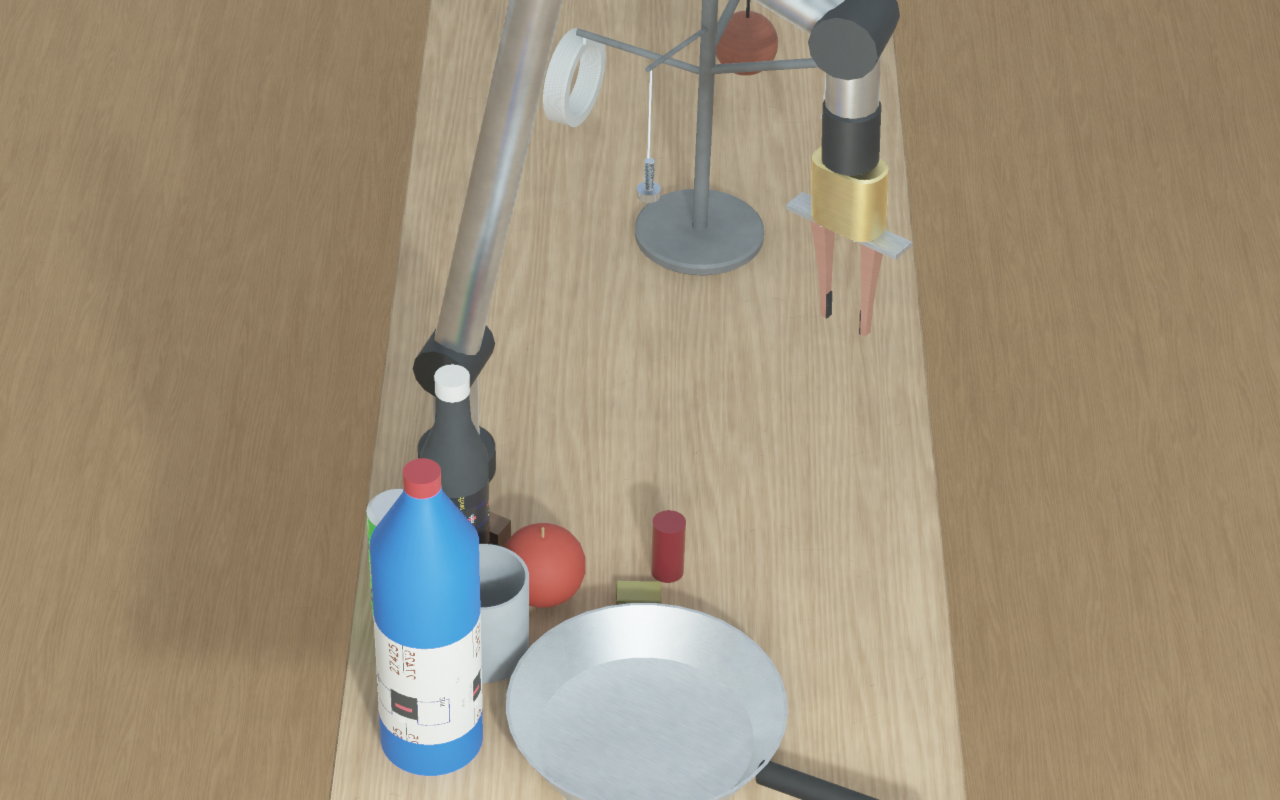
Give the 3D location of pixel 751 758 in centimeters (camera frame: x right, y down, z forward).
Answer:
(9.5, 30.6, 240.8)

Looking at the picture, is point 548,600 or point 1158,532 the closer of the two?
point 548,600

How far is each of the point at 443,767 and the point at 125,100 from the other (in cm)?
203.4

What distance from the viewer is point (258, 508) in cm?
353.0

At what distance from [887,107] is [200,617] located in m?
1.024

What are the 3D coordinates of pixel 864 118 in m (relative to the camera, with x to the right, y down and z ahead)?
(0.177, -0.222, 2.227)

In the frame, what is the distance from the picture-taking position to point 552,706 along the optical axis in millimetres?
2449

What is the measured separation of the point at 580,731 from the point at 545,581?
14.7 centimetres

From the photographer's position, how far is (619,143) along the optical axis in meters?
3.079

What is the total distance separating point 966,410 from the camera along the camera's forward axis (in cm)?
370.0

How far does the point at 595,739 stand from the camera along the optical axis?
2.422 metres

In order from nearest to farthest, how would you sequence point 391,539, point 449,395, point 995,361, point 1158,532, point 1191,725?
1. point 391,539
2. point 449,395
3. point 1191,725
4. point 1158,532
5. point 995,361

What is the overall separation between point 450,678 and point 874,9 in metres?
0.644

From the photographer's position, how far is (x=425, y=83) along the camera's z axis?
3156 millimetres

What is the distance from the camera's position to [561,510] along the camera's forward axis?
2.641m

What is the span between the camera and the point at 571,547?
2513 millimetres

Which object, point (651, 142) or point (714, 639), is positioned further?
point (651, 142)
